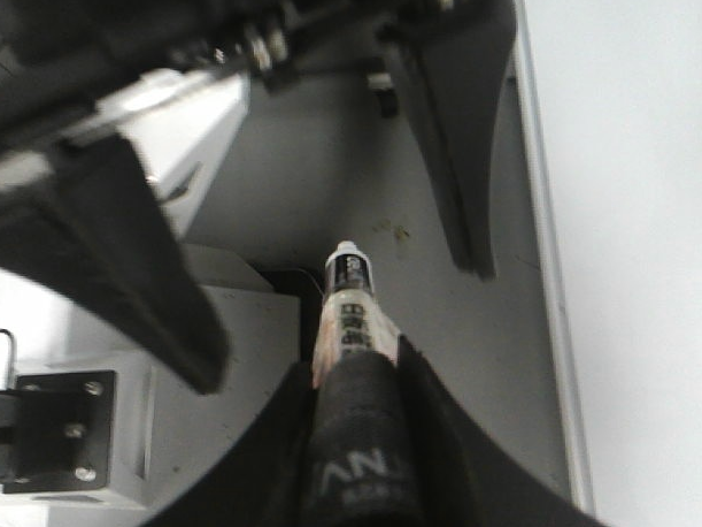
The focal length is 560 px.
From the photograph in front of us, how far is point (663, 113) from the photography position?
1.225 feet

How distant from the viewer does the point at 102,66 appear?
0.323 ft

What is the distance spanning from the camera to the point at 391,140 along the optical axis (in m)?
1.236

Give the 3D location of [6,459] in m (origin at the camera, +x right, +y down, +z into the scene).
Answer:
(-0.178, 0.101, 0.297)

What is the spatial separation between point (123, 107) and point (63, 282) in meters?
0.046

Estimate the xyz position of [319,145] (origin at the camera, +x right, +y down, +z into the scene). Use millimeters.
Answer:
(-68, -259, 1237)

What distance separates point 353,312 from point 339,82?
1209 millimetres

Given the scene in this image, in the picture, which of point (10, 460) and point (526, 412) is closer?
point (10, 460)

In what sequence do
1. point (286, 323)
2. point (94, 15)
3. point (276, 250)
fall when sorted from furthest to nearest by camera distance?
point (276, 250)
point (286, 323)
point (94, 15)

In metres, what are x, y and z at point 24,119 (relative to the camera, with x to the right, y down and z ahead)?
(-0.064, -0.028, 0.111)

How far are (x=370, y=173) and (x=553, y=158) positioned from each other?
30.72 inches

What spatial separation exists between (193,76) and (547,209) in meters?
0.391

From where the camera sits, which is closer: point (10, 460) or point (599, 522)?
point (599, 522)

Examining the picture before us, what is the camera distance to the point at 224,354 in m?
0.171

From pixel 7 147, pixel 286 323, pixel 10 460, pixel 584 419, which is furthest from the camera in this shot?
pixel 286 323

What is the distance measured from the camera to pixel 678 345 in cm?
36.2

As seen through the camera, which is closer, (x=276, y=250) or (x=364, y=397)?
(x=364, y=397)

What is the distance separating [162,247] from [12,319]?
1.362ft

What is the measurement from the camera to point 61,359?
46.9 centimetres

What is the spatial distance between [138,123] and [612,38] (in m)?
0.363

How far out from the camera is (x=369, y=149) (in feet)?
4.046

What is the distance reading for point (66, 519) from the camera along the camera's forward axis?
47.9 cm

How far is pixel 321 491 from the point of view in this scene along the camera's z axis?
0.071 meters
